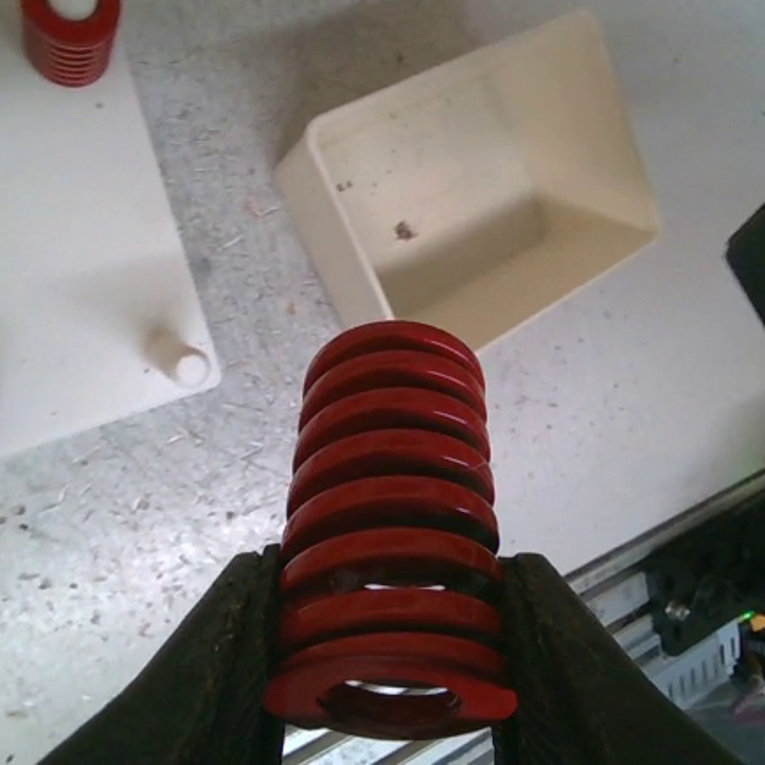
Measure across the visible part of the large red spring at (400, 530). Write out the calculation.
Actual size: about 2.8 cm
Opposite edges: (288, 518), (496, 541)
Size in the image = sqrt((496 - 288)^2 + (541 - 518)^2) = 209 px
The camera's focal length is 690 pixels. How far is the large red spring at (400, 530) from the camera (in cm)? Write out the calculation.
Depth = focal length * actual size / size in the image = 690 * 2.8 / 209 = 9.2 cm
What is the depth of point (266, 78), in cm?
30.2
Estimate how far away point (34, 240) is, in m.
0.26
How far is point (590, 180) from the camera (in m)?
0.34
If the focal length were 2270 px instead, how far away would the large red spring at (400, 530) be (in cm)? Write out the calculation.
Depth = focal length * actual size / size in the image = 2270 * 2.8 / 209 = 30.4 cm
